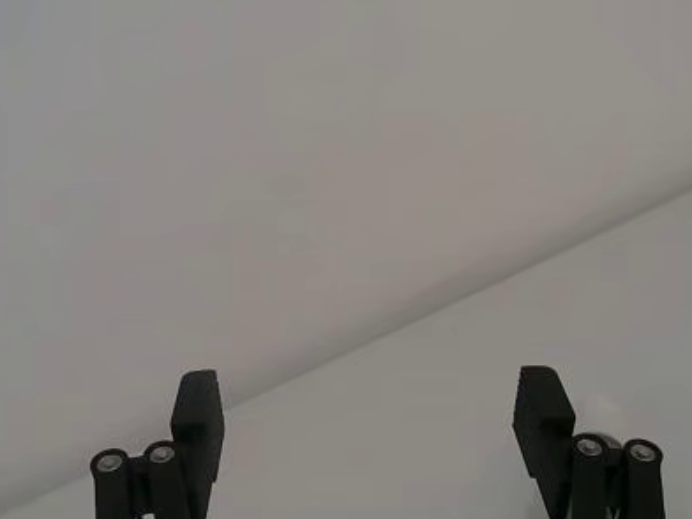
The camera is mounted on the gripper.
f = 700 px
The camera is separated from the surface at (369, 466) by 300 millimeters.
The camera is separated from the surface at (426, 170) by 382 millimeters.
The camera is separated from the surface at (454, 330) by 383 millimeters.
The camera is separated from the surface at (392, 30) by 342 millimeters.
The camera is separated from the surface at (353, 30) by 333 millimeters.
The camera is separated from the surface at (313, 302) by 374 millimeters.
